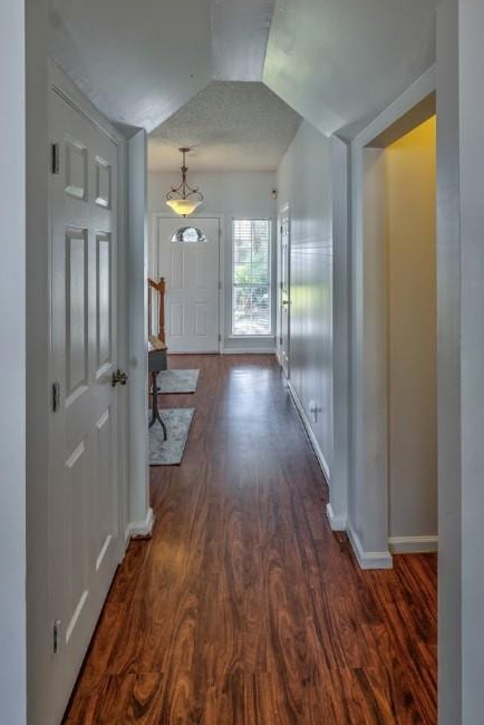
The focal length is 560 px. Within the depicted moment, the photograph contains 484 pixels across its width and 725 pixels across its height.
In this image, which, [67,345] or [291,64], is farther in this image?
[291,64]

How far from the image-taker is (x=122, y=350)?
8.25 feet

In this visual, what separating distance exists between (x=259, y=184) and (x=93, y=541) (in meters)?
7.31

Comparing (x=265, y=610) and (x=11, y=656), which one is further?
(x=265, y=610)

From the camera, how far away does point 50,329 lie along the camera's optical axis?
4.91 ft

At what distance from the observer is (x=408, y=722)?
1.58 m

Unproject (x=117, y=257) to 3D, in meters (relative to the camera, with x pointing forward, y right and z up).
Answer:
(2.43, -0.53, 0.45)

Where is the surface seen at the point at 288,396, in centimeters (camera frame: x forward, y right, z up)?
(591, 49, -36)

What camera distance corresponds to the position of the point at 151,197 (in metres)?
8.42

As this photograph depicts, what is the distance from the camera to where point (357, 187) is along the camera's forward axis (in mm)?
2464

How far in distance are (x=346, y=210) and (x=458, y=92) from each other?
4.85 ft

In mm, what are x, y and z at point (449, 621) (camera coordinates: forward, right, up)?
(1282, 481, -599)

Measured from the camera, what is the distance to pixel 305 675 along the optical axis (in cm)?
179

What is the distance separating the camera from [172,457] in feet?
13.1

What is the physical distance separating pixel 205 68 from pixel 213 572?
7.25 ft

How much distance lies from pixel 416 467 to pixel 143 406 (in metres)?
1.32

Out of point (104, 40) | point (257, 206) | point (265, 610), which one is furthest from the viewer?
point (257, 206)

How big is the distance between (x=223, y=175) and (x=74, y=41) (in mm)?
7234

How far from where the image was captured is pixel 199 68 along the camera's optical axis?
7.91 ft

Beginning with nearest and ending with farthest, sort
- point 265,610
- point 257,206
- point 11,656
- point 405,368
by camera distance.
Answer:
point 11,656
point 265,610
point 405,368
point 257,206

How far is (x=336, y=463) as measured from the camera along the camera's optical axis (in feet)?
9.24

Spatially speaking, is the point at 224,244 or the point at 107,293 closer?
the point at 107,293

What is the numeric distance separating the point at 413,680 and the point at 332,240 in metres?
1.92
